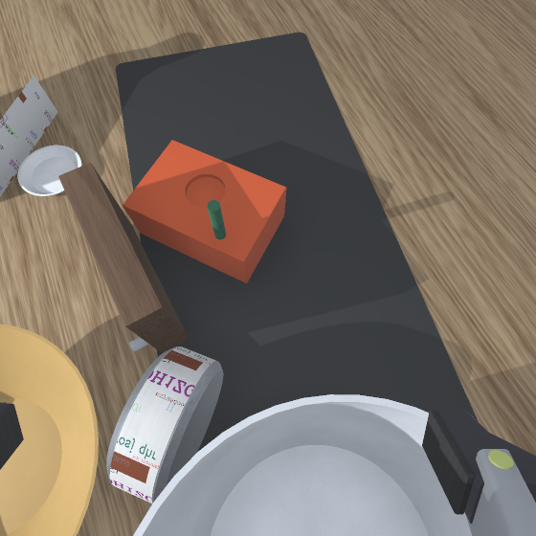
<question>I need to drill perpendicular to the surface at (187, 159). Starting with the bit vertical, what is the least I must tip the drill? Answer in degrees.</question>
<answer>Around 0°</answer>
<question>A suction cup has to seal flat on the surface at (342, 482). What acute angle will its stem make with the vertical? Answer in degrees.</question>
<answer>Around 0°</answer>
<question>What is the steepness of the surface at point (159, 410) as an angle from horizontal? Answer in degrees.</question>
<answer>Around 8°</answer>
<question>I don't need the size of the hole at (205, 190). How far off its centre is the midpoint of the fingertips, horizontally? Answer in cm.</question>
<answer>Around 17.5 centimeters</answer>
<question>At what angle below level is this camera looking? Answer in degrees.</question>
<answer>Around 67°</answer>
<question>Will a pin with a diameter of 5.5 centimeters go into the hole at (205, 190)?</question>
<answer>No</answer>
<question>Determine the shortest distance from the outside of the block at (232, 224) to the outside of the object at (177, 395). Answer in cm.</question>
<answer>Around 7.1 centimeters</answer>
